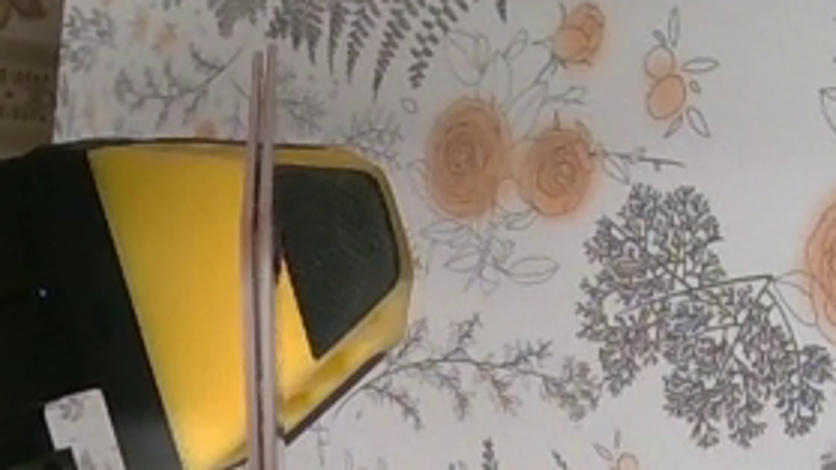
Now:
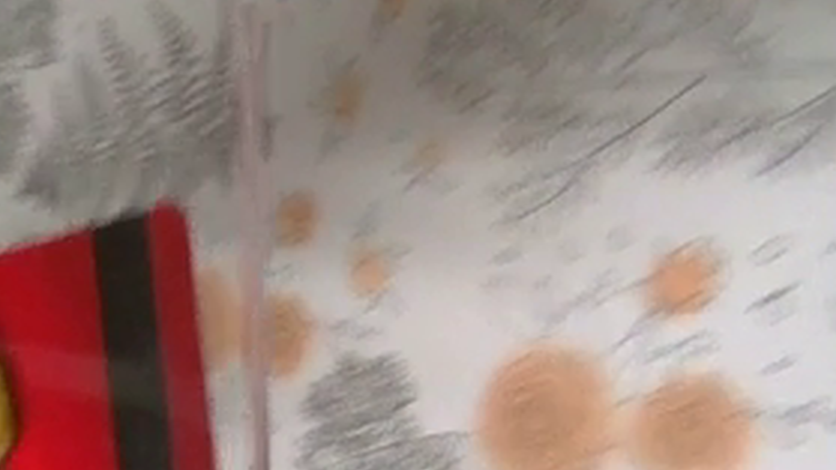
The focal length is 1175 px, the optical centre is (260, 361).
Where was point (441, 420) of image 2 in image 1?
[756, 260]
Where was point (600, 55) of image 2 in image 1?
out of view
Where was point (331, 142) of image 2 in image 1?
out of view
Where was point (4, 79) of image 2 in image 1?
out of view
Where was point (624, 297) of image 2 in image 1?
out of view
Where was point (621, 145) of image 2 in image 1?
out of view
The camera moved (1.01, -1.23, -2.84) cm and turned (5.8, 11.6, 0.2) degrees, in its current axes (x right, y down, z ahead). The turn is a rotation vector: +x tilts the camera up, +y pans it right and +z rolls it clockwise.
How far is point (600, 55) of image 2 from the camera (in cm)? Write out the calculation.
In image 1: out of view, so can't triangulate
Depth by eye ~ 31.1 cm
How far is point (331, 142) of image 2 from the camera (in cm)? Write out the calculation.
In image 1: out of view, so can't triangulate
Depth by eye ~ 38.0 cm
